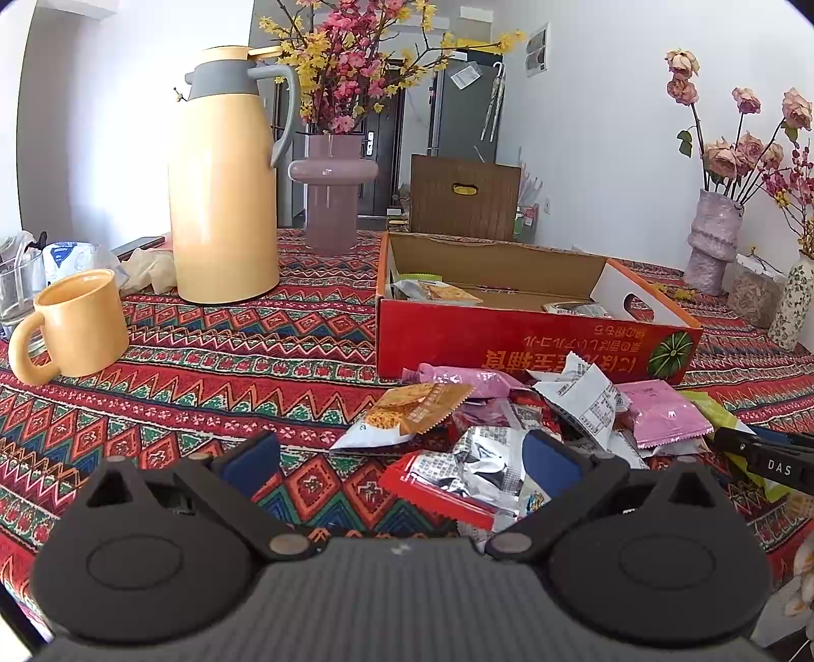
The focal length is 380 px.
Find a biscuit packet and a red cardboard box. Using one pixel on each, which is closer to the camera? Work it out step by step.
Biscuit packet: pixel (405, 412), depth ≈ 19.8 cm
Red cardboard box: pixel (510, 332), depth ≈ 28.8 cm
Comparison: 19.8 < 28.8
Answer: biscuit packet
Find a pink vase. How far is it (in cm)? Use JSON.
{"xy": [331, 168], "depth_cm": 53.9}
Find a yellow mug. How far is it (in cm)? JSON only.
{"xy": [77, 313], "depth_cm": 24.1}
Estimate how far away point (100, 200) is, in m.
2.356
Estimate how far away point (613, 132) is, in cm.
122.7
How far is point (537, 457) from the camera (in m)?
0.123
